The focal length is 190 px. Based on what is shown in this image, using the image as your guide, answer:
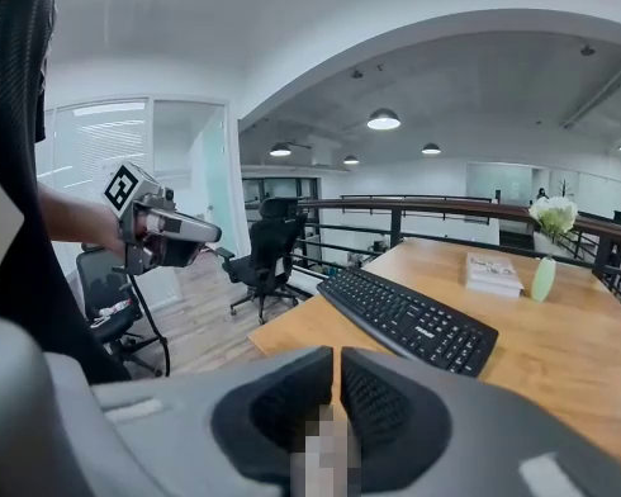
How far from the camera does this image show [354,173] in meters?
6.745

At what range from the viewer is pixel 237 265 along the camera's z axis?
5.408ft

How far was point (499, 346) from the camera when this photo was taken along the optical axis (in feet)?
0.795

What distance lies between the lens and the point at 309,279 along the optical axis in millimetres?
2173

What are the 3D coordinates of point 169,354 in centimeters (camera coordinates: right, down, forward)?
(-117.6, 84.3, 128.8)

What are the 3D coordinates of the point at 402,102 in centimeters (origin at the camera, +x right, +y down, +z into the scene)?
(209.5, -356.1, 361.4)

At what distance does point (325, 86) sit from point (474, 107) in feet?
12.050

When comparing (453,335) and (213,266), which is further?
(213,266)

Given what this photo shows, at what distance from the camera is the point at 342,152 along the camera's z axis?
6141 millimetres

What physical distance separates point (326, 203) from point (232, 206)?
4.784 ft

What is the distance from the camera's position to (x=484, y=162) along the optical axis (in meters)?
3.950

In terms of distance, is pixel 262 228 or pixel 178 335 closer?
pixel 262 228

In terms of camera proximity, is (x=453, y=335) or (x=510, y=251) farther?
(x=510, y=251)

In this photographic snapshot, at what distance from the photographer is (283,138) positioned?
17.536 ft

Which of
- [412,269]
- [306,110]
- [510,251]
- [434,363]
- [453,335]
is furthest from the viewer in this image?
[306,110]

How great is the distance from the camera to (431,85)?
2.743 meters

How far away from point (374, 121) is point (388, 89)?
1738 millimetres

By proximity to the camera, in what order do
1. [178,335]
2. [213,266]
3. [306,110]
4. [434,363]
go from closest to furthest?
[434,363]
[178,335]
[213,266]
[306,110]

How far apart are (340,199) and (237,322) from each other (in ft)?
4.728

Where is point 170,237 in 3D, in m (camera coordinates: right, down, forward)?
(-0.209, -0.016, 0.259)

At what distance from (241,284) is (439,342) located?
249.6 centimetres

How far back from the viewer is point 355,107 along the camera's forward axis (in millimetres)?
4112

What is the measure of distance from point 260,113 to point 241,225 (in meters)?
1.499
